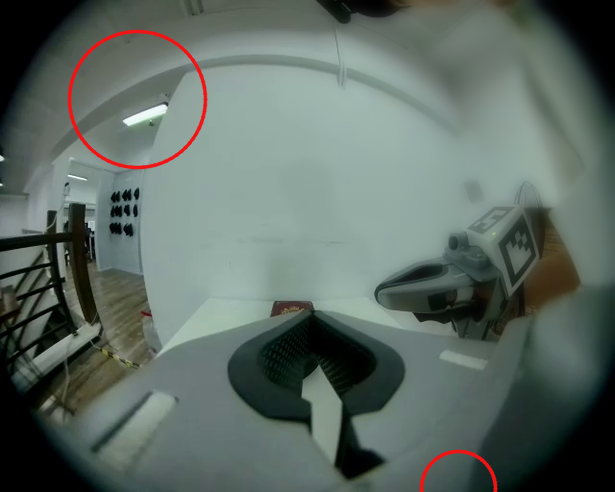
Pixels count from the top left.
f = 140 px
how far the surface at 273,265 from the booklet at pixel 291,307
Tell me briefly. 20.3 centimeters or so.
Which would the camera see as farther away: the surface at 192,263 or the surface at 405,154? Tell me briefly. The surface at 405,154 is the more distant one.
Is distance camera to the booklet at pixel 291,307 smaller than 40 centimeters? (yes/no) no
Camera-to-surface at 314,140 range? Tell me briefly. Close to 59.3 centimeters.
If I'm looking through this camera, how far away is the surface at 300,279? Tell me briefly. Maybe 64.6 centimeters.
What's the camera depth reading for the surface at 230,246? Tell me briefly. 57.8 centimeters, roughly.
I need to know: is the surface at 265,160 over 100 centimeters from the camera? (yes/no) no
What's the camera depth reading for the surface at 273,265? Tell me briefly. Roughly 61.8 centimeters.
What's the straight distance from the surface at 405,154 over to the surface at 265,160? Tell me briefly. 79.4 centimeters
